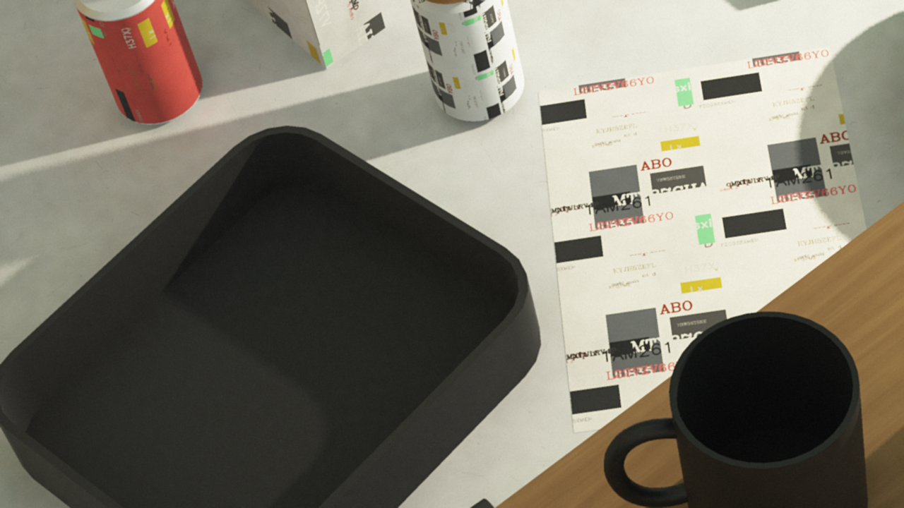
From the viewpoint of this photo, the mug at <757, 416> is 1.27 meters away.
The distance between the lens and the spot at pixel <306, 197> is 1.80 meters.
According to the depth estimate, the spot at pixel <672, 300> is 1.69 meters from the camera.
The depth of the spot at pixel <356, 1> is 1.85 meters.
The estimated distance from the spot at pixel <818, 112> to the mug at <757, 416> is 0.54 meters.
